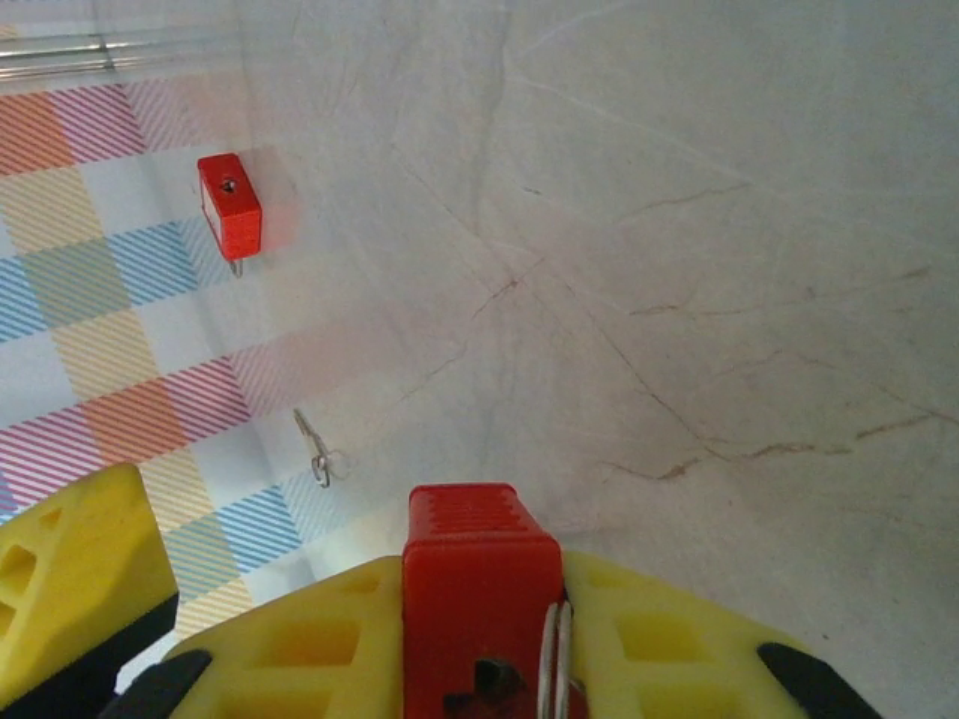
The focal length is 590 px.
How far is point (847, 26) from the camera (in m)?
0.063
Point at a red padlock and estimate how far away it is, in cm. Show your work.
Position in the image: (480, 553)
Endpoints: (402, 601), (565, 601)
Apparent size = 565 − 402 = 163 px
Physical size ≈ 2.1 cm
Depth = focal length × physical size / apparent size = 590 × 2.1 / 163 = 7.6 cm
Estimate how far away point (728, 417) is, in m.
0.095
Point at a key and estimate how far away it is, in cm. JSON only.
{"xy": [318, 454], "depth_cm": 39.6}
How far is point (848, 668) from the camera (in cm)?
9.2
